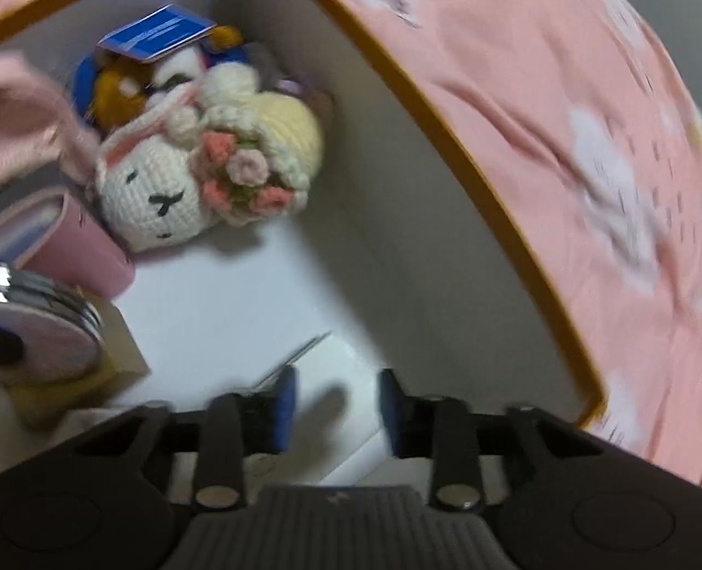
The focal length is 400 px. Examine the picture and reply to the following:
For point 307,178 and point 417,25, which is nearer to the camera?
point 307,178

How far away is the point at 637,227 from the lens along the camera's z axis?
14.10 inches

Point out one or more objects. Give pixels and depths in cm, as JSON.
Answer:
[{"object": "pink booklet", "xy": [89, 252], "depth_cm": 14.6}, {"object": "white floor", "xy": [237, 285], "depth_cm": 21.6}, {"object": "flat white case", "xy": [341, 356], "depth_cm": 22.0}]

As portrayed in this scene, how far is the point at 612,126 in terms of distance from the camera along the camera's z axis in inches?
14.44

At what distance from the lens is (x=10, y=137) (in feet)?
0.432

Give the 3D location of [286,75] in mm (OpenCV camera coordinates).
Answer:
(-34, -112, 201)

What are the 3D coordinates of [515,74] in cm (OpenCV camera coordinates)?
(14.5, -18.3, 30.8)

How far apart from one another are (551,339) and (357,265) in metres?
0.119

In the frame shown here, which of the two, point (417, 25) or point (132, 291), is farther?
point (417, 25)

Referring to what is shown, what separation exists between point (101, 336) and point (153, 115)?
109 mm

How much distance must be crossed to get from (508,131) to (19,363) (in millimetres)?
351

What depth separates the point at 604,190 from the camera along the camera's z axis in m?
0.337

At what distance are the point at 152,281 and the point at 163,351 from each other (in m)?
0.038

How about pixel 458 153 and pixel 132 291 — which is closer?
pixel 458 153

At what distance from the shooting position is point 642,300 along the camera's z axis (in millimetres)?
366

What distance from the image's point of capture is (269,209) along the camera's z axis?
176mm

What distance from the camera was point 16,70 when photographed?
11.1cm

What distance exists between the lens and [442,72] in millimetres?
280
